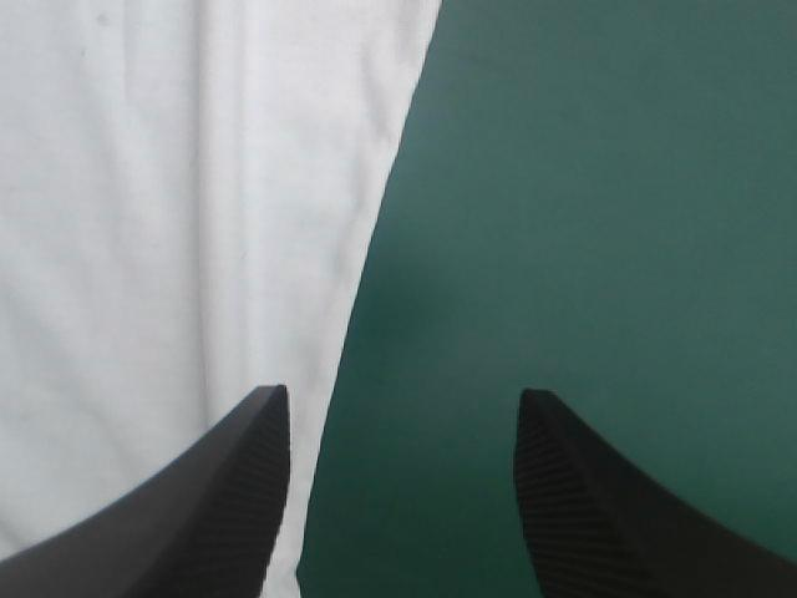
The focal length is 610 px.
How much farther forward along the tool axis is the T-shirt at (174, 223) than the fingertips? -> 0.132 metres.
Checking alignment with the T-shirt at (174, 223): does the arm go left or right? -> Left.
